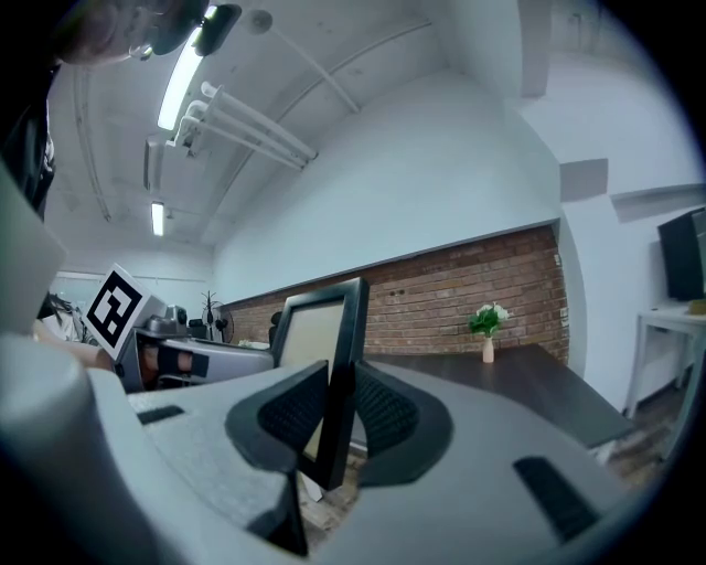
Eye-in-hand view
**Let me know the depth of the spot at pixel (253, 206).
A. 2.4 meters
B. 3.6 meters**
A.

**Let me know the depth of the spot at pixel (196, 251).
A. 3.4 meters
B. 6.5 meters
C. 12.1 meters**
A.

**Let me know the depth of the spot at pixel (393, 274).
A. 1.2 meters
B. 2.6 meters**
A.

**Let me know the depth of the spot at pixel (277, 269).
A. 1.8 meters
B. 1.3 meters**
A.

